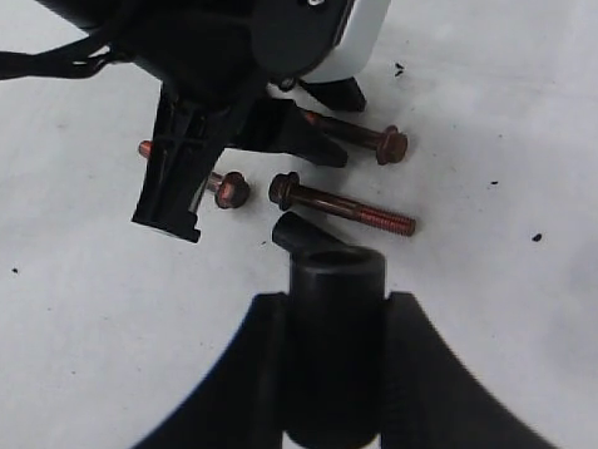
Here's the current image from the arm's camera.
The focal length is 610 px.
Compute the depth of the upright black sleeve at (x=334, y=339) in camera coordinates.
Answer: About 11.5 centimetres
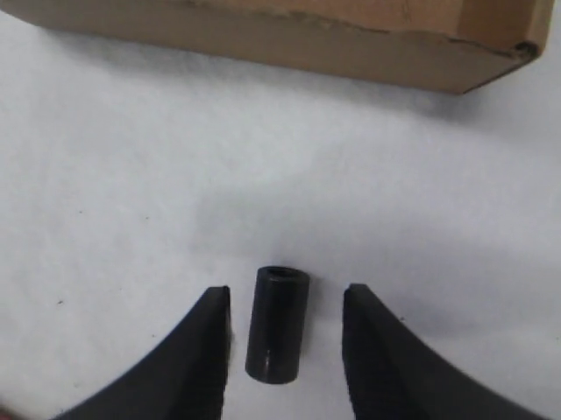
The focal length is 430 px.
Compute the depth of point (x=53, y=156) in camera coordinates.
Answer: About 15.7 centimetres
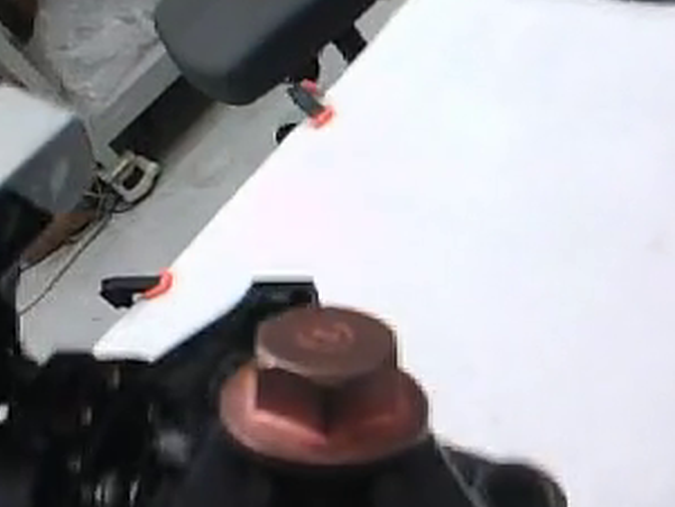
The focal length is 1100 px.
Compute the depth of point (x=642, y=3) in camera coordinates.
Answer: About 69.3 centimetres
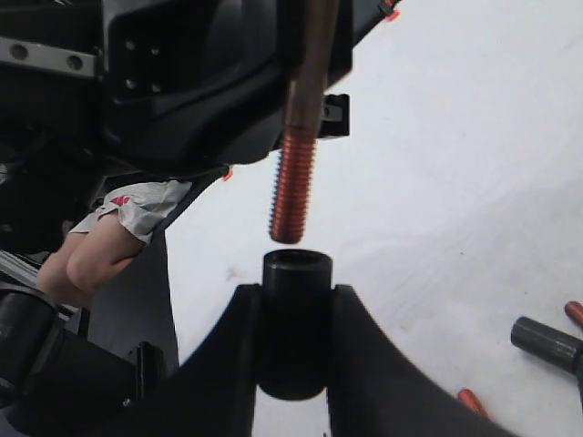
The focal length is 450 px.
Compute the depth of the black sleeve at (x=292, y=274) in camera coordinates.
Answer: About 10.5 centimetres
